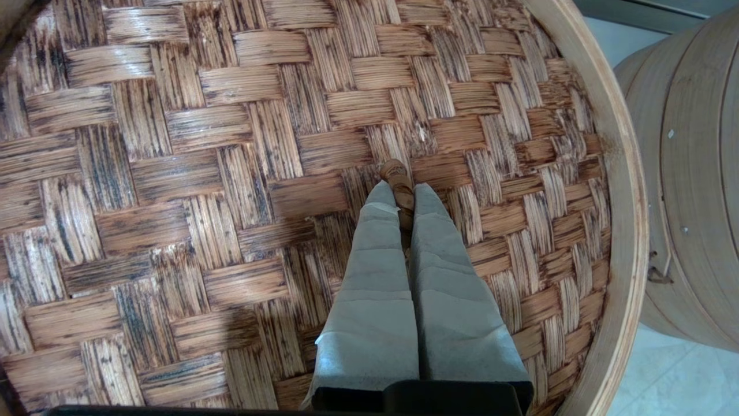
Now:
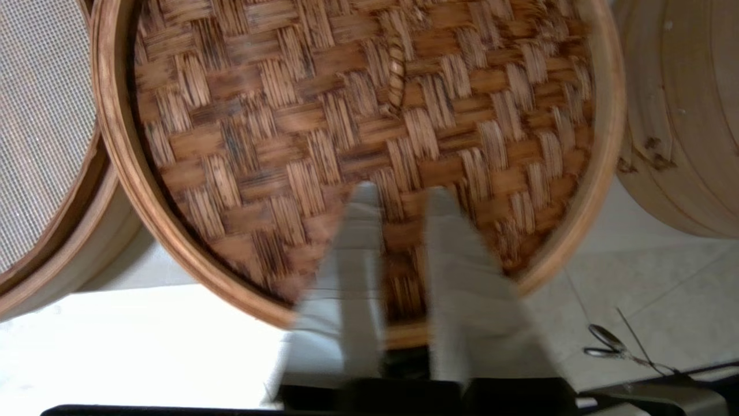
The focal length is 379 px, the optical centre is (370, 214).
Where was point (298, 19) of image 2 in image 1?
[250, 136]
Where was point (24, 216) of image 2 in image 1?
out of view
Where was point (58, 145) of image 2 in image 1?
out of view
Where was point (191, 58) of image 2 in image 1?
[72, 186]
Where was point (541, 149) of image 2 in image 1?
[559, 299]
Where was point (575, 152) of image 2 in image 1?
[592, 295]
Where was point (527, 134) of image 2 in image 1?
[545, 284]
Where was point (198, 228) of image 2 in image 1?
out of view
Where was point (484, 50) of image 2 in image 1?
[499, 180]
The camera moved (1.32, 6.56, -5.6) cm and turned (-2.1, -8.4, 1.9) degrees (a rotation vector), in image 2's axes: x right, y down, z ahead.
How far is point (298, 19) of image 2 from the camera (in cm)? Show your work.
In image 1: (250, 136)
Lens distortion: small
With the camera's turn undone = (250, 136) rotated by (2.1, 8.4, -1.9) degrees = (305, 127)
Shift in y = 127 - 19 = 108 px
Pixels from centre = 127 - 214 = -87 px
Depth = (focal length · move down - pixels from centre · move ahead) / shift = (379 · 6.56 - (-87) · (-5.6)) / 108 = (2486.24 - 487.2) / 108 = 1999.04 / 108 = 18.5 cm
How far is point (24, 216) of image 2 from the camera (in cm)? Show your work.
In image 1: out of view, so can't triangulate
Estimated depth ≈ 21.1 cm
